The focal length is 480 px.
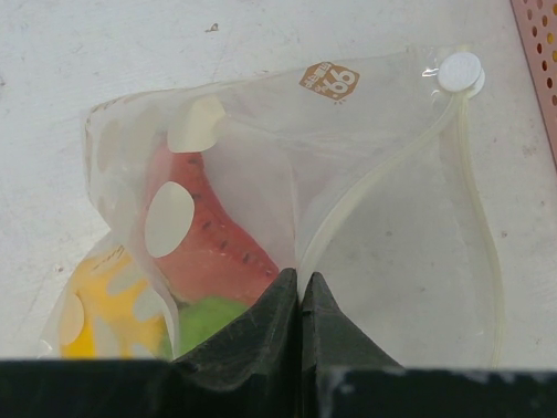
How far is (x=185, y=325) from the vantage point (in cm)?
19.4

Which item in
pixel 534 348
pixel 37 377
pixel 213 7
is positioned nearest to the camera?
pixel 37 377

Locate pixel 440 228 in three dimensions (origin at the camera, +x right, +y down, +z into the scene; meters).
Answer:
(0.127, 0.015, 0.364)

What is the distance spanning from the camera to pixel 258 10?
15.36 inches

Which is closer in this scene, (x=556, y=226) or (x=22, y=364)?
(x=22, y=364)

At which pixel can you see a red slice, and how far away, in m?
(223,255), 0.196 m

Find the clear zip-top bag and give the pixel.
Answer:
[386,208]

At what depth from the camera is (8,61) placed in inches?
14.81

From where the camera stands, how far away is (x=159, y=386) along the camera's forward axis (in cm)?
3.6

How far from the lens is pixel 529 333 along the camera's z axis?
0.352m

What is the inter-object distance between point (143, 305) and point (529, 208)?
0.310m

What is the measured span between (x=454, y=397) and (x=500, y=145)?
391mm

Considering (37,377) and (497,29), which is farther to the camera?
(497,29)

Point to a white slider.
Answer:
(461, 71)

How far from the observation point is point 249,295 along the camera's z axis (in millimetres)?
193

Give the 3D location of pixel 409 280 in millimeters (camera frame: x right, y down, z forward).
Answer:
(100, 54, 357)

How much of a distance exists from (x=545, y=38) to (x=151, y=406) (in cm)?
41.2

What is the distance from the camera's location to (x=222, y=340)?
0.089 meters

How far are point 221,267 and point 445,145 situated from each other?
0.819 ft

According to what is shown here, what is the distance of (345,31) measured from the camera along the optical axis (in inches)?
15.34
